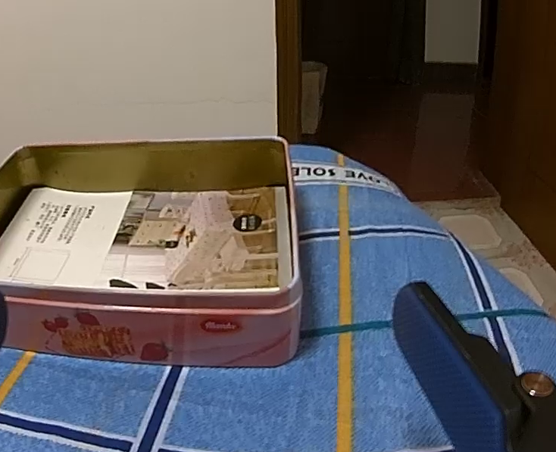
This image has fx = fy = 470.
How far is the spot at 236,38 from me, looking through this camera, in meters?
About 1.189 meters

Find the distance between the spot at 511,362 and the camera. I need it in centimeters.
About 19.5 centimeters

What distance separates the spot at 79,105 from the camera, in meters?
About 1.252 meters

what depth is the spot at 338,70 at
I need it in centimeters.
About 277.2 centimeters

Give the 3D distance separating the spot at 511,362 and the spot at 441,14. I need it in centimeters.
About 296.5 centimeters

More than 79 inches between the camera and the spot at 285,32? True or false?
False

